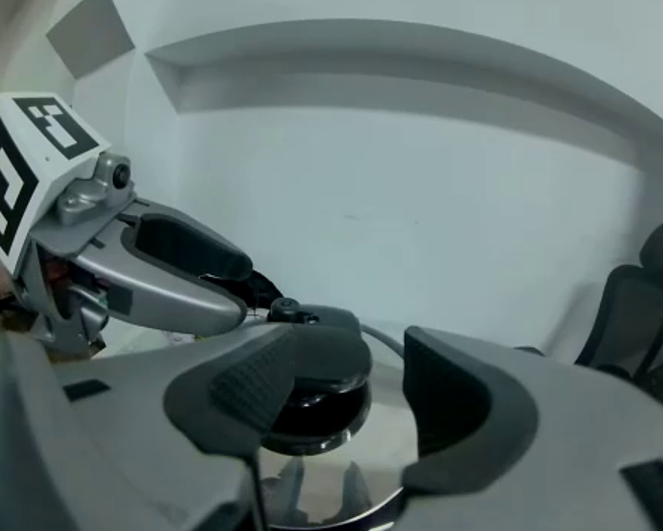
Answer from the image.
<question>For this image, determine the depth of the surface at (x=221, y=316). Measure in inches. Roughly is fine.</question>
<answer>Approx. 5 in.</answer>
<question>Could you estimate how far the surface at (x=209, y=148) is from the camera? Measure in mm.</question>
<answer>Approx. 577 mm.</answer>
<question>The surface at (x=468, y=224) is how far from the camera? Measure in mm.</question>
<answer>Approx. 547 mm.</answer>
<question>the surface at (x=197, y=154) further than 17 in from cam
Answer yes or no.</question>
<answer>Yes.</answer>
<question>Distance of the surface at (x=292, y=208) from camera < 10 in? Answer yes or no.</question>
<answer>No.</answer>
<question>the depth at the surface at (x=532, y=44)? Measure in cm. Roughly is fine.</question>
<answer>Approx. 22 cm.</answer>
